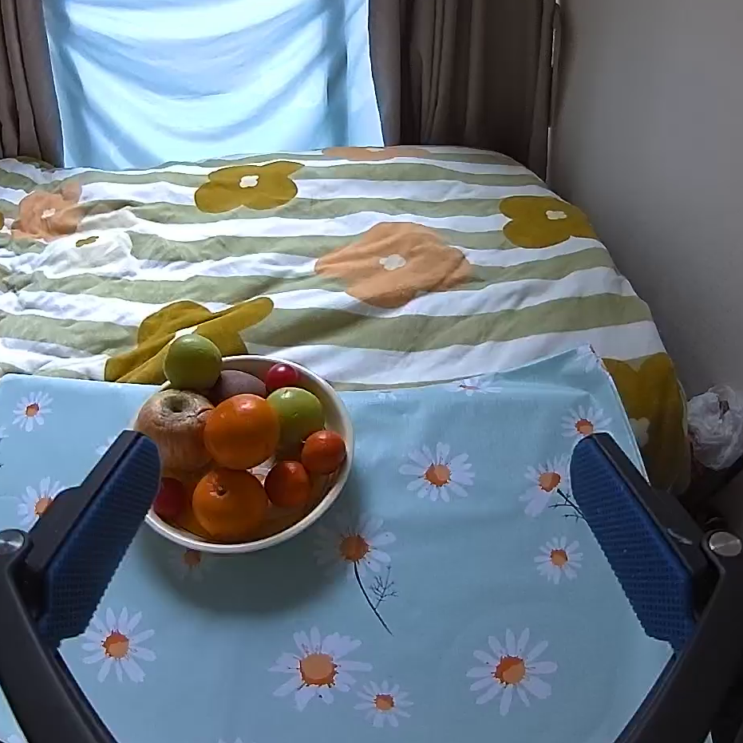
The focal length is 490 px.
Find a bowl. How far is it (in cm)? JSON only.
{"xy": [255, 365], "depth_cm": 45.5}
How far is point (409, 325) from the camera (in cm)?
80.5
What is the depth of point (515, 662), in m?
0.262
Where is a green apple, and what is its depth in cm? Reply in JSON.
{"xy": [193, 361], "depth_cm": 40.3}
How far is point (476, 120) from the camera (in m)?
1.436
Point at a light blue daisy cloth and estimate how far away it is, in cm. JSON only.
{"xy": [450, 631], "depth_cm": 28.7}
